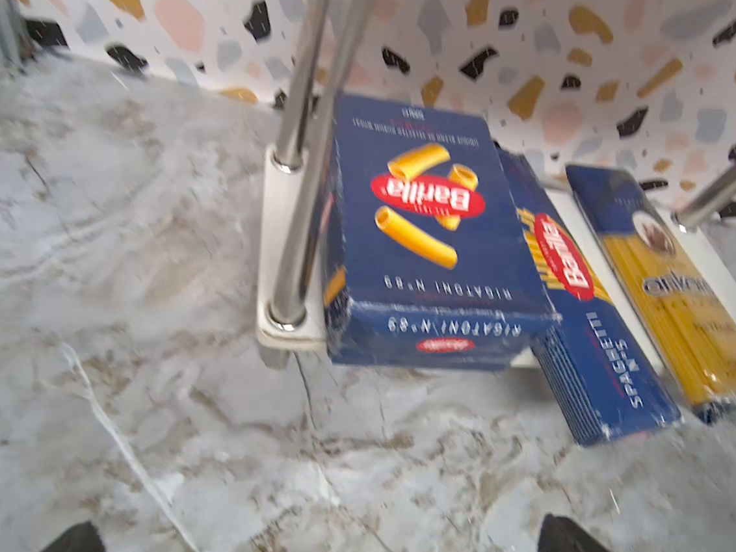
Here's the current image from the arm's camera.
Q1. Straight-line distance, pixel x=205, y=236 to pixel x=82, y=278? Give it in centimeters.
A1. 10.9 cm

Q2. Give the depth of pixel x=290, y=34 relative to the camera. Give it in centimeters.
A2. 52.5 cm

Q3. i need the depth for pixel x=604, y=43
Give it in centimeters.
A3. 55.4 cm

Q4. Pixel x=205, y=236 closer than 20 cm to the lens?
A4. No

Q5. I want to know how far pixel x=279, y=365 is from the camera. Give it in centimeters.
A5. 35.2 cm

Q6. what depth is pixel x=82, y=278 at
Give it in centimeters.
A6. 34.5 cm

